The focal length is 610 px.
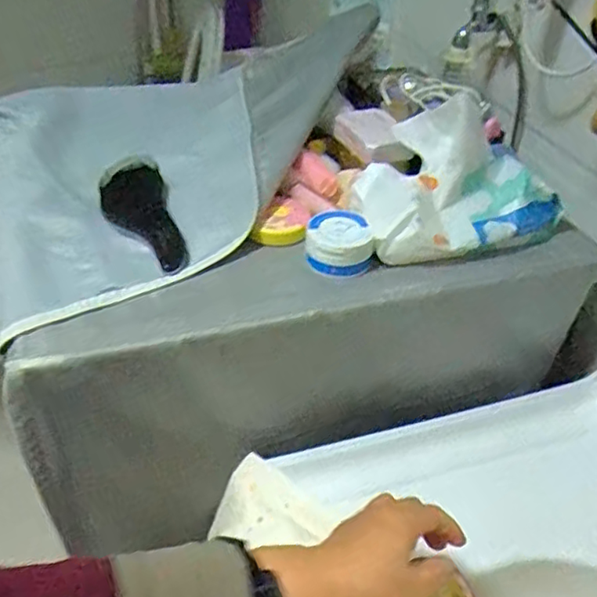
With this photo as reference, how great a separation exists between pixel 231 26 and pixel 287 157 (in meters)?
1.104

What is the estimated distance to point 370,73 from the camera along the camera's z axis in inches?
35.88

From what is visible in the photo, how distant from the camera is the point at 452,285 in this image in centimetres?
60.1

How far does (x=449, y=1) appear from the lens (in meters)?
1.198

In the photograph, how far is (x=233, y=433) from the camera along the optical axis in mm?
642

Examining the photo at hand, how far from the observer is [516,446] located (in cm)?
62.6

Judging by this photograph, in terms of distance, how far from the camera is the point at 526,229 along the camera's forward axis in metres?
0.635

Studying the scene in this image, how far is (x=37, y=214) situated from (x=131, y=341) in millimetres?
225

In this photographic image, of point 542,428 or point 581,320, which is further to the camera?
point 581,320

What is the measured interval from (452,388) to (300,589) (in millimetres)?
374

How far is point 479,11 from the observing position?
0.791 m

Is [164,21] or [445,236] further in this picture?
[164,21]

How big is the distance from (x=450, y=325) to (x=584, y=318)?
190 mm

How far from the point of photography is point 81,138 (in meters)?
0.826

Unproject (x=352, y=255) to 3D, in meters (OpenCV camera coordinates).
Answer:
(0.053, -0.042, 0.600)

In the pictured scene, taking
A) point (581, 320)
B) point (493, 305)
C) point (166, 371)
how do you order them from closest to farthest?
1. point (166, 371)
2. point (493, 305)
3. point (581, 320)

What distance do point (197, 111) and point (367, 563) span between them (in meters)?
0.701

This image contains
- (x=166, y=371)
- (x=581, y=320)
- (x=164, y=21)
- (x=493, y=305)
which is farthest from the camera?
(x=164, y=21)

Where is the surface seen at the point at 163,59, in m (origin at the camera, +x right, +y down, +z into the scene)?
(-0.457, -0.809, 2.052)

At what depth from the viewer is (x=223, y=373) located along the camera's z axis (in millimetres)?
580

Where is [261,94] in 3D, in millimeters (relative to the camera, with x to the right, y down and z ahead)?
(-51, -282, 838)

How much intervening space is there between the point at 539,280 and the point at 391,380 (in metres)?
0.184

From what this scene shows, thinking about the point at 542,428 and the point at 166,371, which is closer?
the point at 166,371
